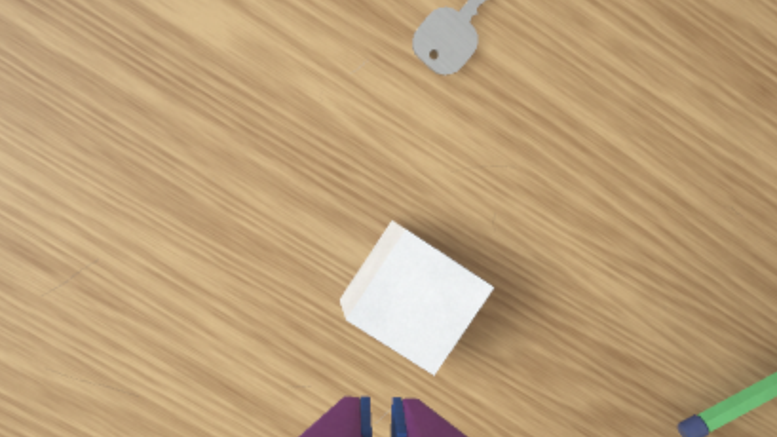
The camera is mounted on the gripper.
From where the picture was taken, the cube is about 11 inches away.
The pencil is positioned to the gripper's right.
The TCP must translate sideways to align with the point at [82, 111], by 4 inches to the left.
